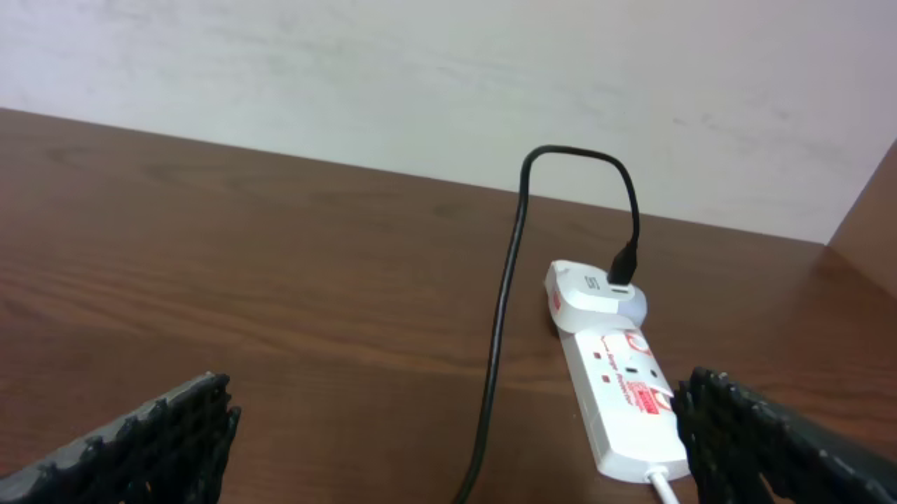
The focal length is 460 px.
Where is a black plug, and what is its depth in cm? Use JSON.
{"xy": [624, 265], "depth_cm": 35.1}
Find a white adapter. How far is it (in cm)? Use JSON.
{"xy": [599, 310], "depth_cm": 34.1}
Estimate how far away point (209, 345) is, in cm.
31.5
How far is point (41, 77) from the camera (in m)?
0.567
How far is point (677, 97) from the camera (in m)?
0.551
